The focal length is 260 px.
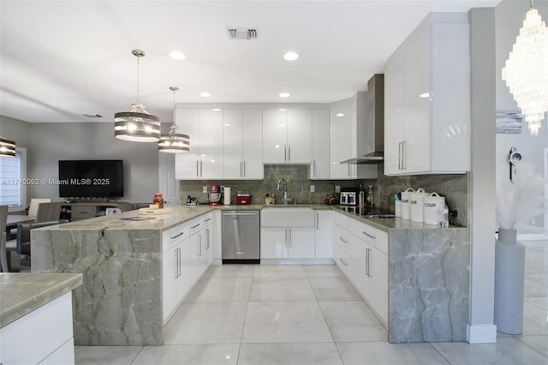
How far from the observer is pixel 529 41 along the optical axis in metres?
2.70

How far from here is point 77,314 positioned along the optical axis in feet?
6.47

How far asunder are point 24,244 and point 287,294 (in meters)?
2.95

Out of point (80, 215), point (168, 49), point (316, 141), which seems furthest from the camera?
point (80, 215)

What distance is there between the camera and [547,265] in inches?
148

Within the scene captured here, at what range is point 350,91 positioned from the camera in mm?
3715

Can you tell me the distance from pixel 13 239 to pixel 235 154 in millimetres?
3385

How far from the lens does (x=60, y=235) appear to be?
1.96 meters

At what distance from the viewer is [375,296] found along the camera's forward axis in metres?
2.35

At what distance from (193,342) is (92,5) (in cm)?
270

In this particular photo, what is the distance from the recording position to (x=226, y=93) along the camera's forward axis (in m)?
3.77

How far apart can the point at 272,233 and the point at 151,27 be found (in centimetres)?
295

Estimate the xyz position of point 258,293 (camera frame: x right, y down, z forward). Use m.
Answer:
(-0.18, 1.27, 2.95)

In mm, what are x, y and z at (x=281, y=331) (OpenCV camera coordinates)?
(62, 1267, 2189)

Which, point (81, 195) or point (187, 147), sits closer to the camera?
point (187, 147)

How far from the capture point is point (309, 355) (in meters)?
1.88

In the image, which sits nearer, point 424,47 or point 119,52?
point 424,47

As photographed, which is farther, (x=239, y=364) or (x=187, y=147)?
(x=187, y=147)

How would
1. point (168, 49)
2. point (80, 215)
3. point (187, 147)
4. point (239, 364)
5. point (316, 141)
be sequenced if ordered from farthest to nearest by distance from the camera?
1. point (80, 215)
2. point (316, 141)
3. point (187, 147)
4. point (168, 49)
5. point (239, 364)

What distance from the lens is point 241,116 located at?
427 centimetres

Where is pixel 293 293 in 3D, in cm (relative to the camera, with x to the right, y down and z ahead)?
(22, 127, 294)

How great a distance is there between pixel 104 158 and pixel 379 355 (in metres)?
5.95

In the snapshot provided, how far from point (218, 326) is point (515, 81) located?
404 cm
